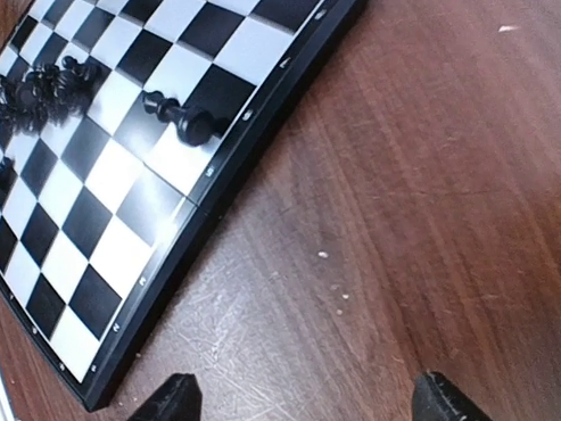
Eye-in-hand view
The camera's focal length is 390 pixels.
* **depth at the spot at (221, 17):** 0.19 m
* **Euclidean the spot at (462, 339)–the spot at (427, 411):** 0.08 m
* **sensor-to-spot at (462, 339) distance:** 0.15 m
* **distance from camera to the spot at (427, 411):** 0.09 m
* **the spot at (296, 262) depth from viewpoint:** 0.18 m
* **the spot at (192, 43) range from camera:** 0.20 m
